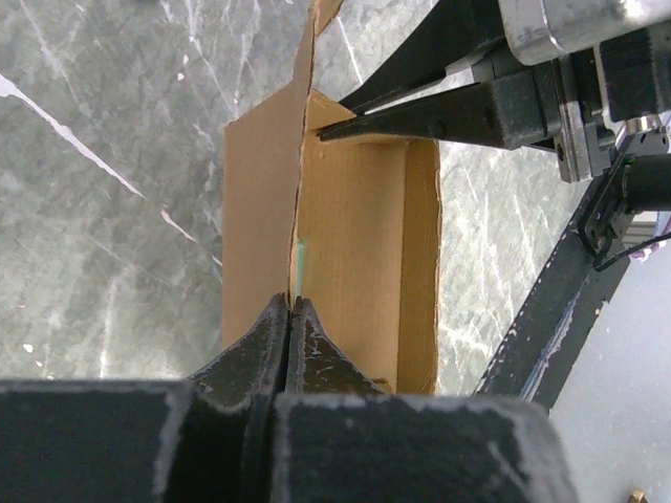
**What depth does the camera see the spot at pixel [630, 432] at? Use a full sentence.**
From the lens, the spot at pixel [630, 432] is about 0.596 m away.

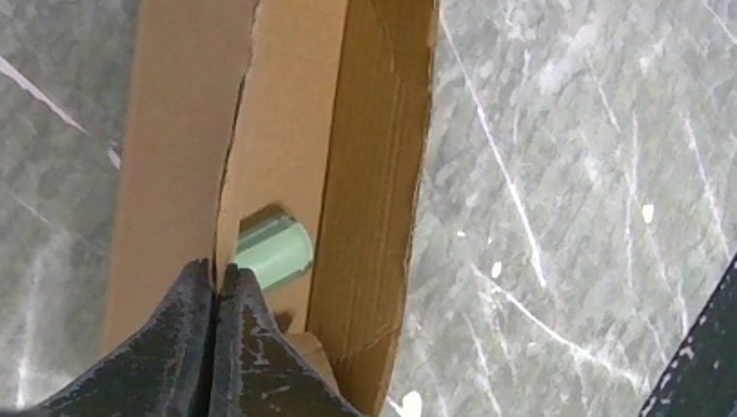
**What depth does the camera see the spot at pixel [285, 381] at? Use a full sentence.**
From the lens, the spot at pixel [285, 381] is about 0.089 m away.

